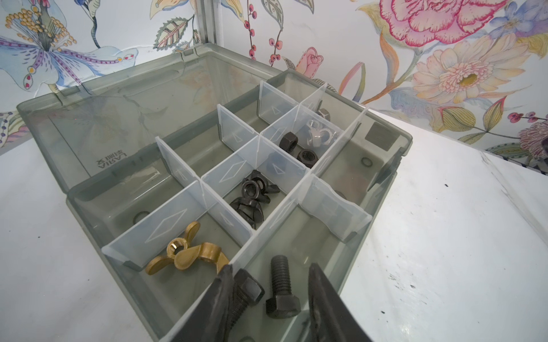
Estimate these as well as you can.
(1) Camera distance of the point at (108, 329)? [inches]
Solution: The depth is 5.5 inches.
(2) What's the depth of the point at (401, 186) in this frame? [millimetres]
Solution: It's roughly 256 millimetres from the lens.
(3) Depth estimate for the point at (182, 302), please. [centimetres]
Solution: Estimated at 15.2 centimetres.
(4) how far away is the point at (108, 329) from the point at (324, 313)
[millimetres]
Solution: Around 167 millimetres.
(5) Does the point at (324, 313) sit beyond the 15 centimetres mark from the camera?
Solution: nope
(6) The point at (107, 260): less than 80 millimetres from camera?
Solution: nope
